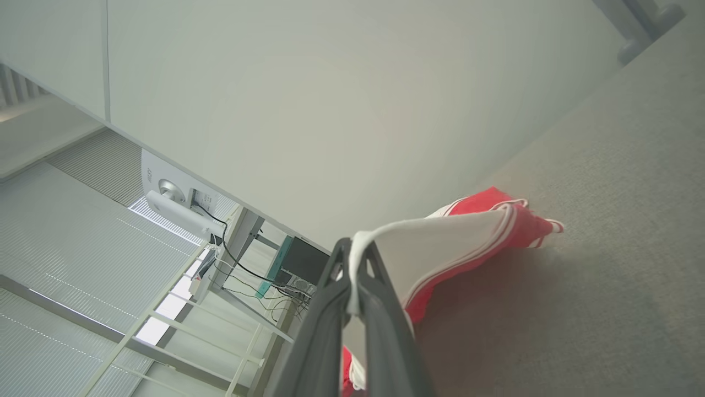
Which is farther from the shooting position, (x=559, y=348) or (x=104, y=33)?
(x=104, y=33)

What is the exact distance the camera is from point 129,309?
1478 millimetres

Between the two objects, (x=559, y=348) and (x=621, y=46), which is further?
(x=621, y=46)

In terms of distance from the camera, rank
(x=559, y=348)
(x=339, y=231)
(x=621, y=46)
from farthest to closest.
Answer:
(x=339, y=231)
(x=621, y=46)
(x=559, y=348)

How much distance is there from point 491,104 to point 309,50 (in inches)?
16.23

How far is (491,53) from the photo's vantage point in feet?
1.762

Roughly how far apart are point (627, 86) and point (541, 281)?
26.7 centimetres

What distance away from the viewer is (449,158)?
693mm

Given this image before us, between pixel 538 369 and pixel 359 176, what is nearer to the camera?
pixel 538 369

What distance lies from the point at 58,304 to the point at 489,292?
1.990 meters

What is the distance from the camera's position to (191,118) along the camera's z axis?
27.43 inches

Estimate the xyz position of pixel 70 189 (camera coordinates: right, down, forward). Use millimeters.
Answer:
(-1587, -43, 1482)

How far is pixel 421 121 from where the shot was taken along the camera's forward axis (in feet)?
2.122

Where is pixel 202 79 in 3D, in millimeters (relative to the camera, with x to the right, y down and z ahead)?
(-350, -277, 635)

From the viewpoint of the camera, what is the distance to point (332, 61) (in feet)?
1.948

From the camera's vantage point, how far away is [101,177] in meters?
1.569

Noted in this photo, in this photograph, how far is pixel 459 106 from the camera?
0.611 m

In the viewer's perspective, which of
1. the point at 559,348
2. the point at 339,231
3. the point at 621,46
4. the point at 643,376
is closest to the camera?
the point at 643,376

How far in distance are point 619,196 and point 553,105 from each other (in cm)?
43.3

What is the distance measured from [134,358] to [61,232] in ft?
2.590

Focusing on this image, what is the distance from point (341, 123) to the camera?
67.8cm

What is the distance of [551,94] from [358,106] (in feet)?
1.345

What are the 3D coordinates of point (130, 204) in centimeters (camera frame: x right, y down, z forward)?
(-132.8, 4.1, 161.7)
